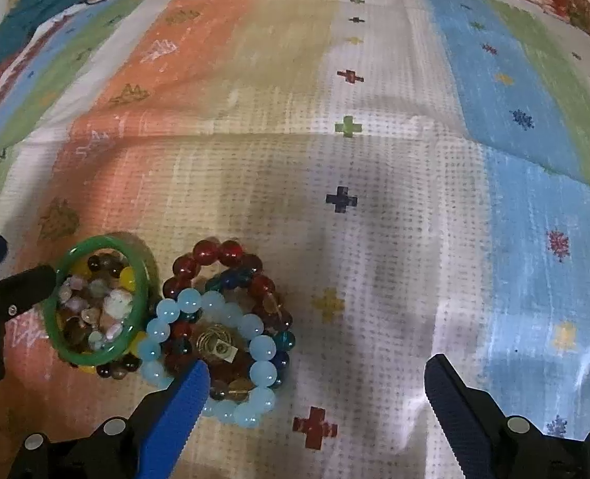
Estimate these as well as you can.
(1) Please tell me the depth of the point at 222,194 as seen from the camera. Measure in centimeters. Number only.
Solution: 17.6
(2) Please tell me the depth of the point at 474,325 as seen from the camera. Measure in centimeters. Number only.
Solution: 13.6
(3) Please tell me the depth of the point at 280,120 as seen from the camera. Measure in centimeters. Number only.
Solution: 19.8
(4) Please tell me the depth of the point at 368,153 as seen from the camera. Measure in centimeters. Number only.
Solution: 17.9
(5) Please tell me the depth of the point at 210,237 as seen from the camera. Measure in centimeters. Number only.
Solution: 16.7
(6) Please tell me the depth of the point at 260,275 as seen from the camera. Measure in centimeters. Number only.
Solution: 14.7
